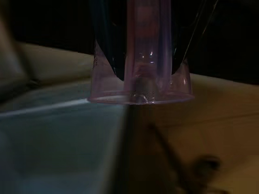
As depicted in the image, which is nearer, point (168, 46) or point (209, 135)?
point (168, 46)

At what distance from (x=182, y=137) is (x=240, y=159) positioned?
33.6 centimetres

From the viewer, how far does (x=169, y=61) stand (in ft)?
0.253

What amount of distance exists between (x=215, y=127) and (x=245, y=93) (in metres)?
0.207

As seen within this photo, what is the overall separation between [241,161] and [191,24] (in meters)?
1.008

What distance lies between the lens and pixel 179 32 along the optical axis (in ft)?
0.221

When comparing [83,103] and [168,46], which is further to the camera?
[83,103]

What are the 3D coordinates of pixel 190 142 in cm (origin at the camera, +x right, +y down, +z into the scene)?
(31.4, 21.8, 81.1)

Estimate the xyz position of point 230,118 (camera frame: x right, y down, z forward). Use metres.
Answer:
(0.491, 0.091, 0.766)

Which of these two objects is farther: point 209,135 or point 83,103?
point 209,135

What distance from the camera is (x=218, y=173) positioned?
33.74 inches

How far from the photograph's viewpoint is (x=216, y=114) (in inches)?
30.04

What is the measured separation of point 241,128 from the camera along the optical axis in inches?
30.50

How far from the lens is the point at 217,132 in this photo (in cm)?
78.6

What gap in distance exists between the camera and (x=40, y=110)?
18.13 inches

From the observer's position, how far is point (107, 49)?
7.2cm

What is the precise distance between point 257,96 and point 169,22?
0.889 m
